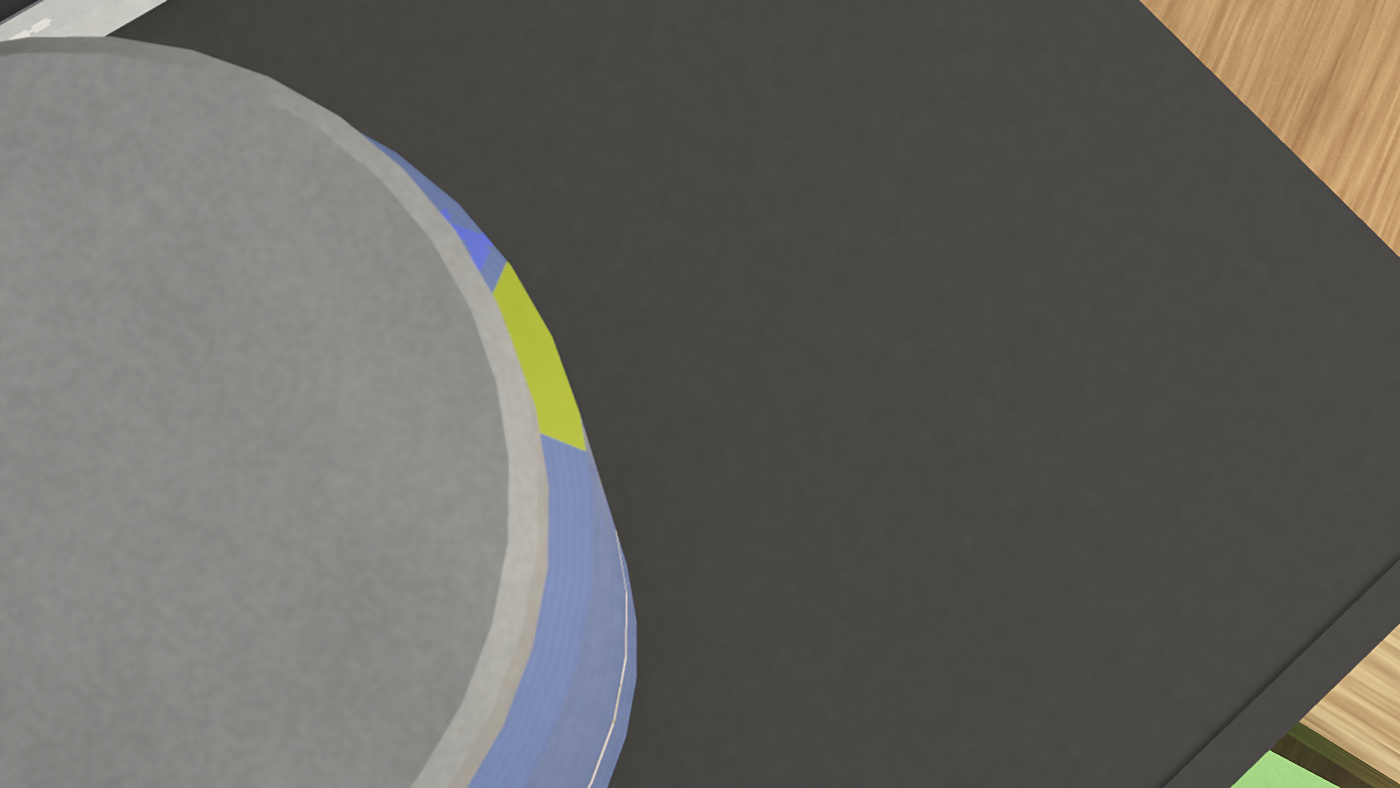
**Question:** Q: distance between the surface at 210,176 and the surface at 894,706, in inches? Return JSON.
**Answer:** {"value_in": 5.5}

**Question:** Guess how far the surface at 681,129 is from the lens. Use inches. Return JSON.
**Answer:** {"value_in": 12.4}

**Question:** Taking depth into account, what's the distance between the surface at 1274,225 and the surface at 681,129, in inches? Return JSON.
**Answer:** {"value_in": 3.0}

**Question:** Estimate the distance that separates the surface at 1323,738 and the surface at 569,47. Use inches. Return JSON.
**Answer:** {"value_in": 13.0}

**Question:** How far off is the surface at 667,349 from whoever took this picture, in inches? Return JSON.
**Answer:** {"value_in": 12.2}

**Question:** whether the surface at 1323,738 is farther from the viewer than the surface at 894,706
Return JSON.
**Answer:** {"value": true}

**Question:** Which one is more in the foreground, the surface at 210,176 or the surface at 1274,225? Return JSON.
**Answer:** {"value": "surface at 210,176"}

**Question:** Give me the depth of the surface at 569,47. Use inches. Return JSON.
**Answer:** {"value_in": 12.5}

